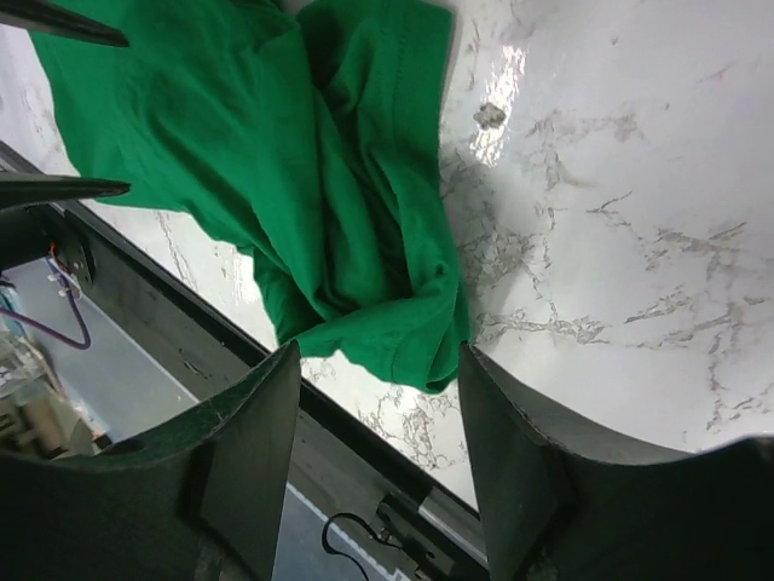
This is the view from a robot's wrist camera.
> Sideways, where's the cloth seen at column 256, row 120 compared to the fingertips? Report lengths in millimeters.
50 mm to the left
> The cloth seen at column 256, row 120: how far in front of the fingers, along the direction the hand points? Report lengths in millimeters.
99 mm
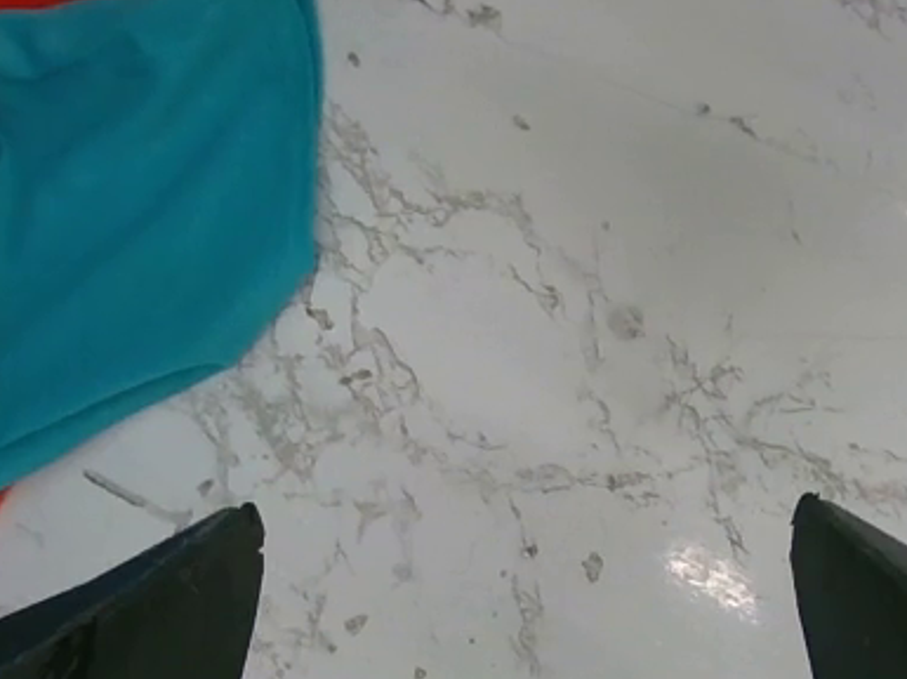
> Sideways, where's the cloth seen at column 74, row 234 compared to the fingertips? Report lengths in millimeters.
201 mm to the left
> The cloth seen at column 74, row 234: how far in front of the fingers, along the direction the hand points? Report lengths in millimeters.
237 mm
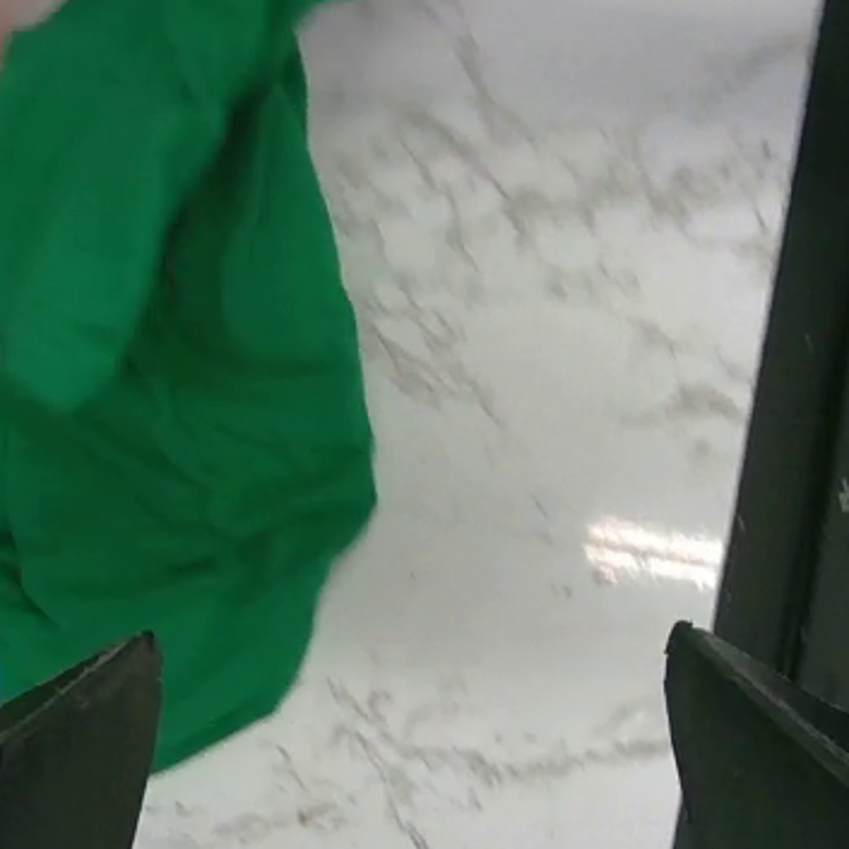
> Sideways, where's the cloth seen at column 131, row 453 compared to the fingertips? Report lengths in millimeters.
118 mm to the left
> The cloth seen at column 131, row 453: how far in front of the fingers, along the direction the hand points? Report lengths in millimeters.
196 mm
